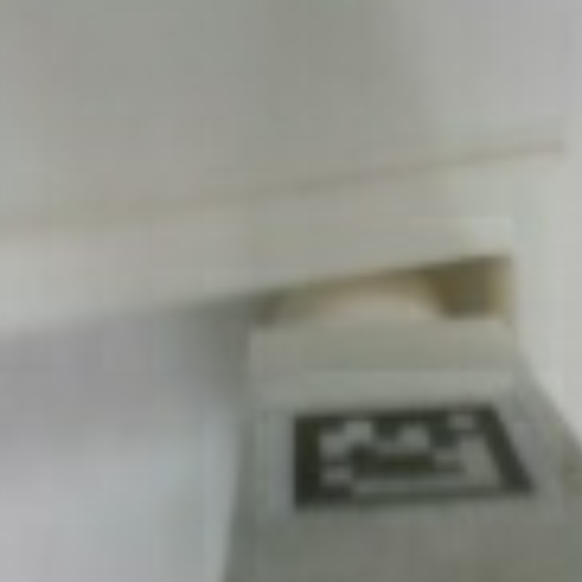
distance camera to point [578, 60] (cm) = 11.9
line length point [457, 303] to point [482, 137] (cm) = 1.3
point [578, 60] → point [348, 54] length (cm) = 2.7
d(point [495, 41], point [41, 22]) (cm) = 5.3
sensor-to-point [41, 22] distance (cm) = 12.1
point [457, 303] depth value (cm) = 12.8
